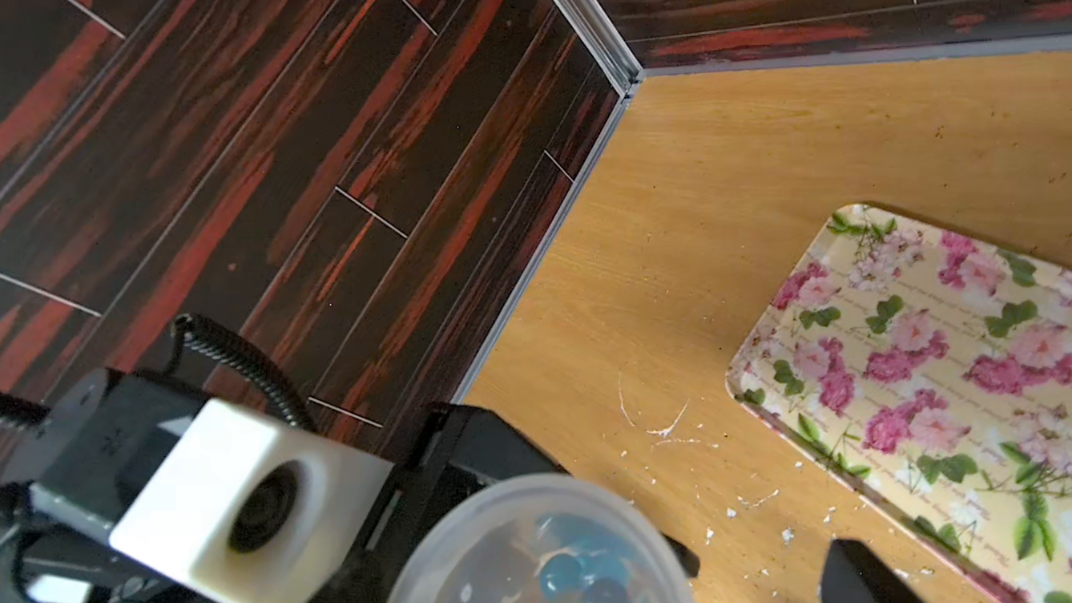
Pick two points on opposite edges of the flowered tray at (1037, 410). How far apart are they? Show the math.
Actual size ≈ 21.0 cm
Edge pixels: (915, 530), (1069, 270)
Size in the image = √((1069 − 915)² + (530 − 270)²) = 302 px
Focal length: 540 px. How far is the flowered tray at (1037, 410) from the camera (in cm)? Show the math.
Distance from the camera = focal length × actual size ÷ size in the image = 540 × 21.0 ÷ 302 = 37.5 cm
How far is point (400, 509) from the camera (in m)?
0.171
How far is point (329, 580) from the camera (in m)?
0.084
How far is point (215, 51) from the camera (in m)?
0.558
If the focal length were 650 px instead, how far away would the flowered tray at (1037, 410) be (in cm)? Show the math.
Distance from the camera = focal length × actual size ÷ size in the image = 650 × 21.0 ÷ 302 = 45.2 cm
